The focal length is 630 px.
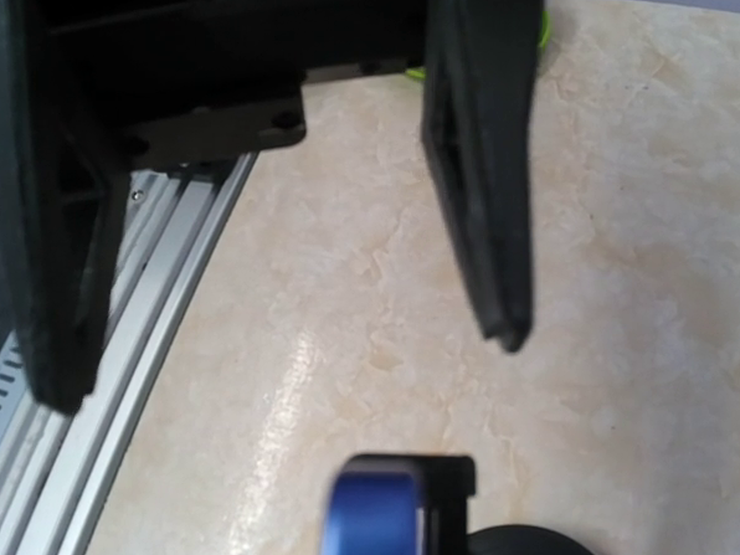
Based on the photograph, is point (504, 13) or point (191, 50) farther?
point (191, 50)

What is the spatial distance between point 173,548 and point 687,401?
0.31 m

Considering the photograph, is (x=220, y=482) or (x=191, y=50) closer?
(x=191, y=50)

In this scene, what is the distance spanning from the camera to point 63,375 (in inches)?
4.04

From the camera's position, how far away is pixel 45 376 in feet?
0.32

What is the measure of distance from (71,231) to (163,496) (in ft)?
0.88

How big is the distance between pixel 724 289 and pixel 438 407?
19.6 centimetres

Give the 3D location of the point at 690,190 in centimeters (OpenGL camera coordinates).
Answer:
(22.4, 6.0, -41.1)

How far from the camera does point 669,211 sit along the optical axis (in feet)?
1.33

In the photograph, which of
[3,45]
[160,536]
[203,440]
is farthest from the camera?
[203,440]

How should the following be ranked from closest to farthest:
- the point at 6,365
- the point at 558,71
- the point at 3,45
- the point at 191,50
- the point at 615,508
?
the point at 3,45 < the point at 191,50 < the point at 615,508 < the point at 6,365 < the point at 558,71

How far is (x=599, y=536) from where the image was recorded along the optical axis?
30.9 cm

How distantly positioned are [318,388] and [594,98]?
0.999 ft

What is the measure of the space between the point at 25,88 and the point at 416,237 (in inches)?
13.36

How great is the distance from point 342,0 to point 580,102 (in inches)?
15.51

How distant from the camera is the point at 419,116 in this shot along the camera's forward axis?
48.5cm

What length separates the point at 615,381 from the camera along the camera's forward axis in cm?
35.1

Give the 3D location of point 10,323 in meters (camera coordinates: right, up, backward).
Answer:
(-0.271, -0.035, -0.438)

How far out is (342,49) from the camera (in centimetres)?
13.8

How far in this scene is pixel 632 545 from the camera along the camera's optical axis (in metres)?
0.30

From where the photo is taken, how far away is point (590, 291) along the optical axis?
15.13 inches

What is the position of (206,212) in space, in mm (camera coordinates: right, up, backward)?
(-124, 49, -470)

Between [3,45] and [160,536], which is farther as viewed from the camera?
[160,536]
